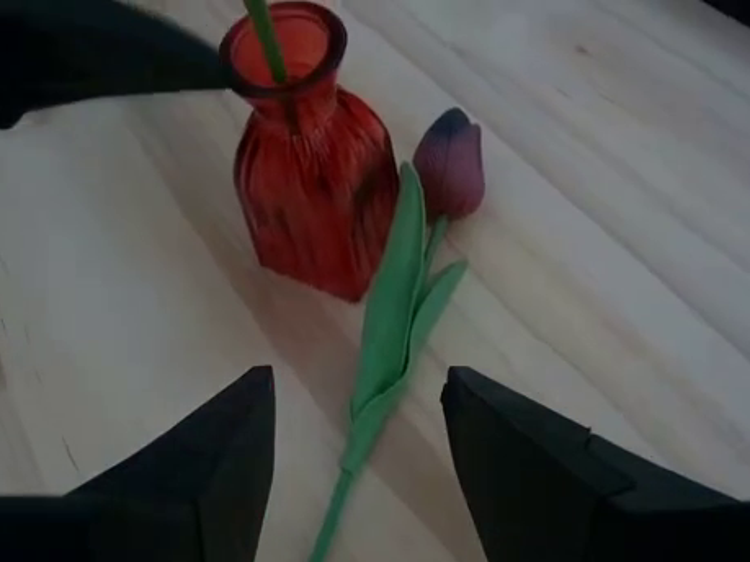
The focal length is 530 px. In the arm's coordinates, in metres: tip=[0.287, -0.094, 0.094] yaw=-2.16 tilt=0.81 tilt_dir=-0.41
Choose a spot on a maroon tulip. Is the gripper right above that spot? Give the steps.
Maroon tulip: at (451, 164)
Where the gripper would land: (394, 456)
Gap right in the picture ≈ 0.032 m
Gap up in the picture ≈ 0.112 m
Picture right, in the arm's axes = (cos(yaw), sin(yaw)) = (cos(-2.16), sin(-2.16)) = (-0.556, -0.831)
Picture up, in the arm's axes = (-sin(yaw), cos(yaw)) = (0.831, -0.556)
Move = gap right * picture right + gap up * picture up = 0.032 * (-0.556, -0.831) + 0.112 * (0.831, -0.556) = (0.075, -0.089) m
Target = tip + move = (0.287, -0.094) + (0.075, -0.089) = (0.362, -0.183) m
Distance to move = sqrt(0.075^2 + (-0.089)^2) = 0.116 m
Lined up (within 0.02 m)? 0.116 >= 0.02, so no
